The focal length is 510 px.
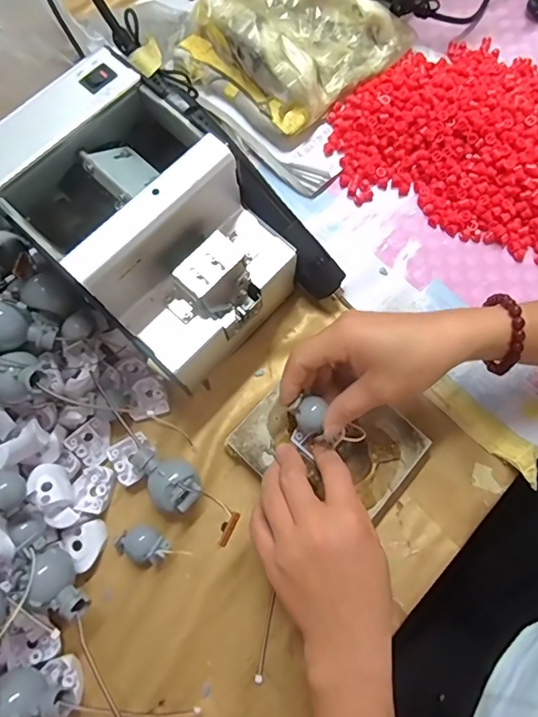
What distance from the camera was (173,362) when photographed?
34.7 cm

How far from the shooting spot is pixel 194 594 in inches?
15.29

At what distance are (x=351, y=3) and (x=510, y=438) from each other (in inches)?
16.93

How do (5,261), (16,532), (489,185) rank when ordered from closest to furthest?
1. (16,532)
2. (5,261)
3. (489,185)

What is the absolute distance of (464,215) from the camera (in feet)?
1.456

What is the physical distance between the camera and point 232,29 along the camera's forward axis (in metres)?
0.438

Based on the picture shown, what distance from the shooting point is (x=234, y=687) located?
379mm

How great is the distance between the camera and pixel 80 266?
0.970 ft

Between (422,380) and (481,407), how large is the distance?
0.424 ft

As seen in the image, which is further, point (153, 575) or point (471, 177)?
point (471, 177)

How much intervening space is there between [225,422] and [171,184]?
0.192 metres

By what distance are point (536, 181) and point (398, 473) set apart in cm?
29.0

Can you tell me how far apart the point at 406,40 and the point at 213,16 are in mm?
199

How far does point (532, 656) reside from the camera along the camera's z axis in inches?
15.70

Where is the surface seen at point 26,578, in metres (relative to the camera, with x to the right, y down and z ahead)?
(-0.156, 0.141, 0.351)

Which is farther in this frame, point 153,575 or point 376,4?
point 376,4

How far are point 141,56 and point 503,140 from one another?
319 millimetres

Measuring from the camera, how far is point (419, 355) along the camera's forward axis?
0.313 meters

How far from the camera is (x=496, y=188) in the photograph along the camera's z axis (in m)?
0.440

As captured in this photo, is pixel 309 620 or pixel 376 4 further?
pixel 376 4

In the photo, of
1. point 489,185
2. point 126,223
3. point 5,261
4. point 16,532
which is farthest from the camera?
point 489,185

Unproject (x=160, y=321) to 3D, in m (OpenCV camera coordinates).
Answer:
(-0.075, -0.027, 0.356)

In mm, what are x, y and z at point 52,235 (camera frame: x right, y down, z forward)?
(-164, -94, 390)
